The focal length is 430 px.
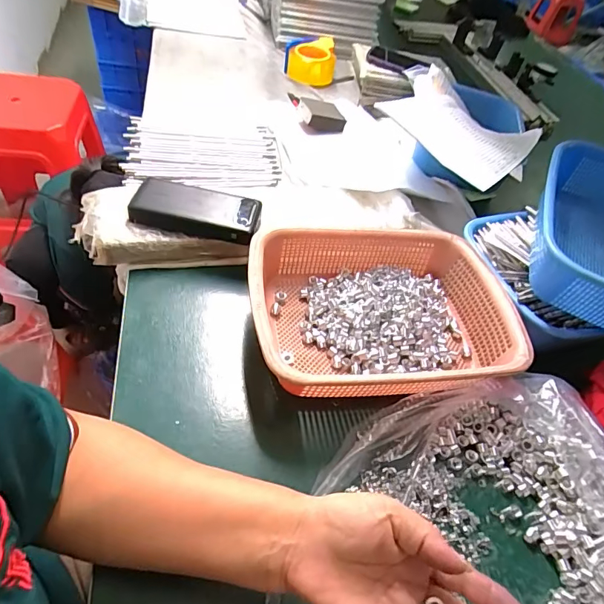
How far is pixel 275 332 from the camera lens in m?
0.501

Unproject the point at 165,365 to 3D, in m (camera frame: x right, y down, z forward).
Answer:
(-0.144, 0.067, 0.452)

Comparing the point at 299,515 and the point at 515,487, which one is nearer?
the point at 299,515

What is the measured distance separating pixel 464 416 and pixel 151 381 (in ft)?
1.086

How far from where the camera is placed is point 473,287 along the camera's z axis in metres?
0.540

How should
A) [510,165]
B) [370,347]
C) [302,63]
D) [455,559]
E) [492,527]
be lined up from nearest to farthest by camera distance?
[455,559]
[492,527]
[370,347]
[510,165]
[302,63]

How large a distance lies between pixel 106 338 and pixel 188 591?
0.928m

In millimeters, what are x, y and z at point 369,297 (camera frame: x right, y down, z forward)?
(82, -6, 517)

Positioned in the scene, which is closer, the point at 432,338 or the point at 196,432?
the point at 196,432

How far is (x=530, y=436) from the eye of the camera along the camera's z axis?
440 millimetres

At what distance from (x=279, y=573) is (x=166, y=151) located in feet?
1.983

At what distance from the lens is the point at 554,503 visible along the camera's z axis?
41.3 cm

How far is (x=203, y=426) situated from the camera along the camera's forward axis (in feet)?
1.374

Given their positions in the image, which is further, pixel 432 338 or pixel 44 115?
pixel 44 115

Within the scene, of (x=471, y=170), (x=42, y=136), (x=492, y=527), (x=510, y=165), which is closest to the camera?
(x=492, y=527)

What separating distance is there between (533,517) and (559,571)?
45 millimetres

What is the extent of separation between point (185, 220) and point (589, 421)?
498mm

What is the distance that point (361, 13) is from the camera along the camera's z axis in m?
1.046

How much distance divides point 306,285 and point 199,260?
139mm

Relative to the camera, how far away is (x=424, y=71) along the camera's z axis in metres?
0.820

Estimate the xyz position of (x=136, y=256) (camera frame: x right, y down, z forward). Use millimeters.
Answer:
(-200, -55, 517)

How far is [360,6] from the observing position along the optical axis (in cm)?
103.5

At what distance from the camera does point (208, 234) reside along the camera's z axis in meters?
0.527
